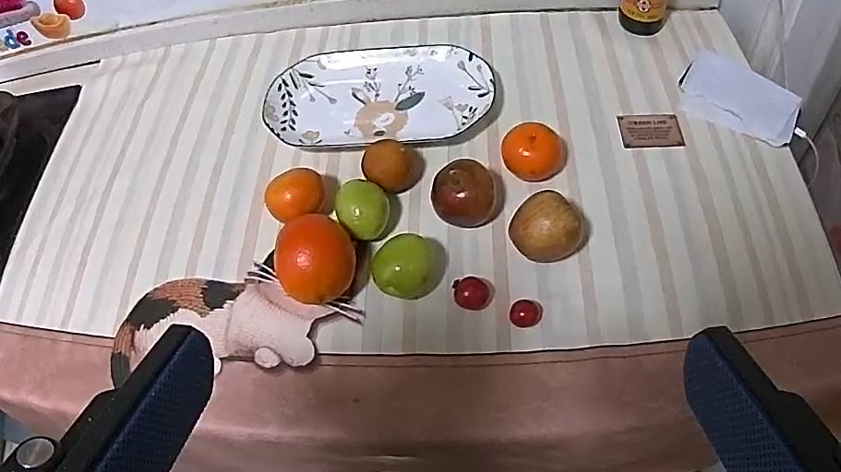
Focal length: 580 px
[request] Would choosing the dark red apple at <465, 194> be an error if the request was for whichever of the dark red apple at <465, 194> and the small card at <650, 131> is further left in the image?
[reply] no
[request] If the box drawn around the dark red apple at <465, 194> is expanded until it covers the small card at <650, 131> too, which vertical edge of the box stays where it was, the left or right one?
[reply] left
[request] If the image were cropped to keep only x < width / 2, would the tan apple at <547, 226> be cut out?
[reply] yes
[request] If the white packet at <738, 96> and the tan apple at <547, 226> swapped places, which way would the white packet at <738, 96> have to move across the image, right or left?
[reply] left
